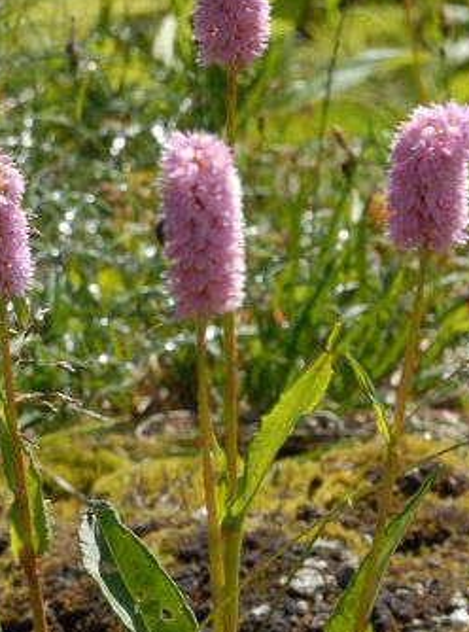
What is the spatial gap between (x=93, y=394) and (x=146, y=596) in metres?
1.72

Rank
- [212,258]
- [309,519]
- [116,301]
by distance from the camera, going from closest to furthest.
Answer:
[212,258] < [309,519] < [116,301]

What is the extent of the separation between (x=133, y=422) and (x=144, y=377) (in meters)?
0.12

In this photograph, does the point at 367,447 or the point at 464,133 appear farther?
the point at 367,447

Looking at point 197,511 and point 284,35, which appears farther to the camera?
point 284,35

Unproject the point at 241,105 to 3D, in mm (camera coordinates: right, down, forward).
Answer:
(15, -519, 4856)

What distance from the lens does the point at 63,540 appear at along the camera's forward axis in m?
3.40

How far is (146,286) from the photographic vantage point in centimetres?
421

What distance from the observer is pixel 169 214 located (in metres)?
1.70

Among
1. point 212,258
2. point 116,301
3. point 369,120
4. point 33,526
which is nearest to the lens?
point 212,258

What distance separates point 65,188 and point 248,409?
0.72 meters

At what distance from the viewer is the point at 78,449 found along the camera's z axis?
3.82 metres

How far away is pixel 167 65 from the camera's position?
5.20 m

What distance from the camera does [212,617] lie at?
76.6 inches

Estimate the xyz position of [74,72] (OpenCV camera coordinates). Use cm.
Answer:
(-36, -55, 440)

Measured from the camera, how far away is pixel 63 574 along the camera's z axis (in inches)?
129

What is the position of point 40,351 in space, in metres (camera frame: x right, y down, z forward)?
(-0.39, 0.07, 3.87)

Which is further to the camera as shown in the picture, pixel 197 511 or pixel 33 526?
pixel 197 511

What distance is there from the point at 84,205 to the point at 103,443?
709 mm

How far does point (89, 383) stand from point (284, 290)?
0.45m

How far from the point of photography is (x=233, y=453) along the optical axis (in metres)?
1.98

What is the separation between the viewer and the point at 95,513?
2.33 m

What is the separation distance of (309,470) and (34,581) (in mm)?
1527
